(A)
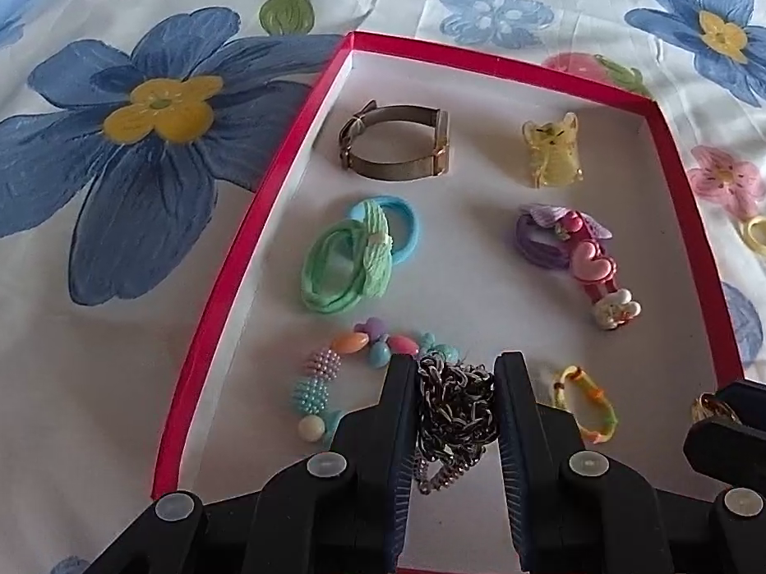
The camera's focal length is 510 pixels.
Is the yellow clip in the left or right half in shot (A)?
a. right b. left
a.
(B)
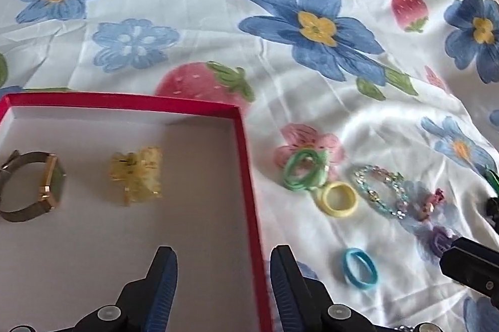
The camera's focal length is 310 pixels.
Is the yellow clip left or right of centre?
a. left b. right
a.
